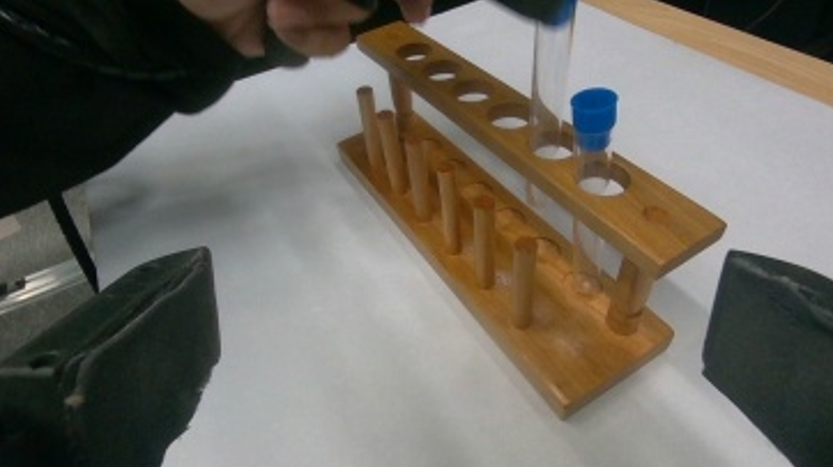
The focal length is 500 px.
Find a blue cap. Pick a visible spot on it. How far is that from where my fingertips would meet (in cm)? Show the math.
Where the fingertips would meet: pixel (448, 268), depth ≈ 11.2 cm
Blue cap: pixel (594, 102), depth ≈ 18.3 cm
Forward = object depth − fingertip depth = 18.3 − 11.2 = 7.1 cm
Right of the fingertips ≈ 5.9 cm
Down from the fingertips ≈ -5.6 cm
Total distance = √(forward² + right² + down²) = √(7.1² + 5.9² + (-5.6)²) = 10.8 cm
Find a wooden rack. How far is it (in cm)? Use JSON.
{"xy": [576, 339], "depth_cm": 23.6}
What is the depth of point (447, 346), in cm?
25.7
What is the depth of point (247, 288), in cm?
29.9
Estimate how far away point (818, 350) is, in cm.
6.5
